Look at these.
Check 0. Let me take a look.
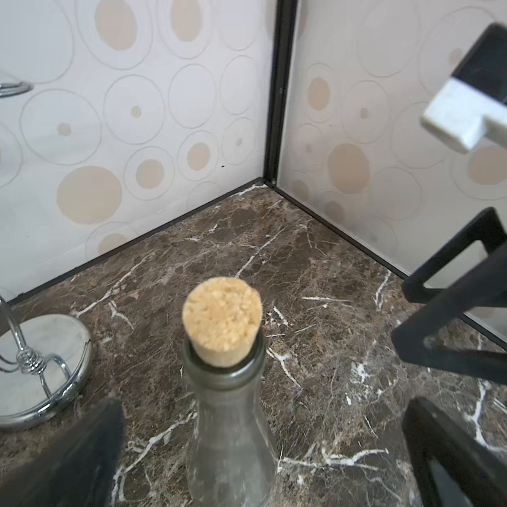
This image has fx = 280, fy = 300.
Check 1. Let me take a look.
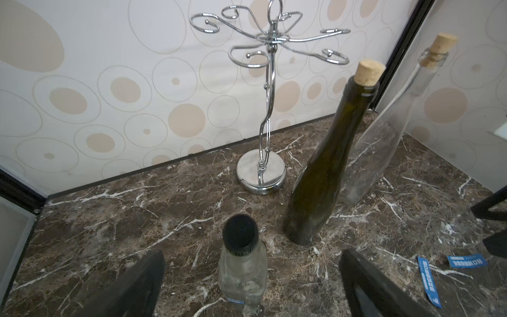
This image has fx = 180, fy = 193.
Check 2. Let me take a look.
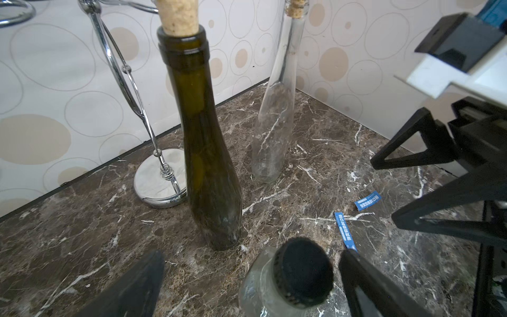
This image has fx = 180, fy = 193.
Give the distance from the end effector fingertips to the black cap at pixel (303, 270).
1.0 inches
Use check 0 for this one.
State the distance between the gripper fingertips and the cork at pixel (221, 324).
1.5 inches
